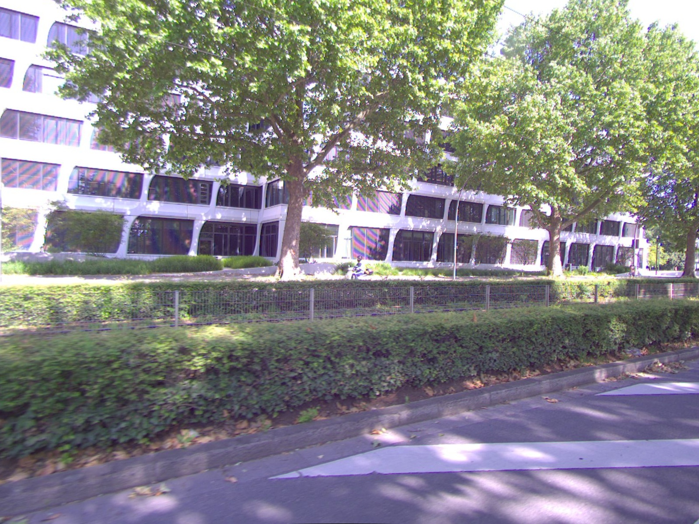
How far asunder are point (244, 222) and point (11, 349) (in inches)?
1389

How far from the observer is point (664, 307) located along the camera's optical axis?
7.82m

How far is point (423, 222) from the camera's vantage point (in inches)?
1768

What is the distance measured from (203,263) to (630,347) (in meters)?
26.0

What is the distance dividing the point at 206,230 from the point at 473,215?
2900 centimetres

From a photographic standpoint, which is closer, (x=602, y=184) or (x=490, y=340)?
(x=490, y=340)

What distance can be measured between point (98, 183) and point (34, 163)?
4.38 meters

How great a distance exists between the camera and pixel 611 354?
6.91 metres

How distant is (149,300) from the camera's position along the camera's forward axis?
984cm

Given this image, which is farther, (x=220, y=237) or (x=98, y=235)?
(x=220, y=237)

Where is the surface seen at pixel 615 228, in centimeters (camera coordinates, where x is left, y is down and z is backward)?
(-3963, -480, -6446)

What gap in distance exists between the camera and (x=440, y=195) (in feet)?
152

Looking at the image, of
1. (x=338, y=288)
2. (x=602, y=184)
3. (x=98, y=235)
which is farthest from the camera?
(x=602, y=184)

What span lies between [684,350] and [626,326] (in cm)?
155

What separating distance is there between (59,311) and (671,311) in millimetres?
12000

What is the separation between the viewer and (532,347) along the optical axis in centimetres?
586

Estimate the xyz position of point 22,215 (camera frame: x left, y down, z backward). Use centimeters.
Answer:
(1872, -257, -2446)

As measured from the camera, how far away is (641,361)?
6.78 m

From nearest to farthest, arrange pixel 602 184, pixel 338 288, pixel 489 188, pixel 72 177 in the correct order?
pixel 338 288, pixel 72 177, pixel 602 184, pixel 489 188

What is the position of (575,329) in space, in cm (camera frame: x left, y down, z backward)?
(-332, 96, -637)

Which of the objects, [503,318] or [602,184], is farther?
[602,184]

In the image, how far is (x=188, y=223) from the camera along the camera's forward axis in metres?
38.7

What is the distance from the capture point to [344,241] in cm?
4076
